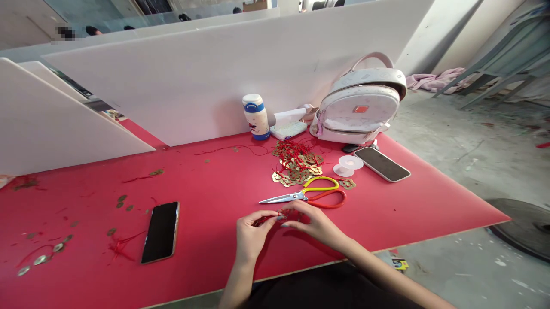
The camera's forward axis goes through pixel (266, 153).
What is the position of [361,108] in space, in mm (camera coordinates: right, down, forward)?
(251, -159, 360)

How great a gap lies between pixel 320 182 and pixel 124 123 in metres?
1.165

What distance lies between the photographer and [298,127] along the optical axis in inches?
21.08

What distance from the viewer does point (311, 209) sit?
0.283m

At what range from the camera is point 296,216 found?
0.327 metres

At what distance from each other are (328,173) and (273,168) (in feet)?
0.577

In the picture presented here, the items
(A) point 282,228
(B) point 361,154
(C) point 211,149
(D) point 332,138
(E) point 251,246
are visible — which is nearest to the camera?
(E) point 251,246

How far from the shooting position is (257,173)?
0.455m

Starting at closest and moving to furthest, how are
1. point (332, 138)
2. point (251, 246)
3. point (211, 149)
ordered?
point (251, 246)
point (332, 138)
point (211, 149)

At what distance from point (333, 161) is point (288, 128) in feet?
0.742

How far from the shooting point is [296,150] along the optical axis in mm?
469

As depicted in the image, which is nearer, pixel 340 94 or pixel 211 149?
pixel 340 94

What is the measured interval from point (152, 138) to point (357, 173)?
34.92 inches

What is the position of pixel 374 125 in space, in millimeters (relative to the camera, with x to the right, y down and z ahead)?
(313, -108, 392)

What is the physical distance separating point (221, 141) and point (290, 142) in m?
0.298

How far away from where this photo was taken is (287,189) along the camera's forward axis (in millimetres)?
404

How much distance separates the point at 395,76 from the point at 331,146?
283mm

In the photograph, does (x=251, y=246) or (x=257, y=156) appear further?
(x=257, y=156)

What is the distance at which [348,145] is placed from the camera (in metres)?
0.496

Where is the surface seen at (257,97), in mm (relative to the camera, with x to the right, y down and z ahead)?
(-26, -223, 406)

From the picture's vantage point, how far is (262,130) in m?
0.511

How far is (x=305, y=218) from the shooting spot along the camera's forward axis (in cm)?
31.7

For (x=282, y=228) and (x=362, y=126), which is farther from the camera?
(x=362, y=126)
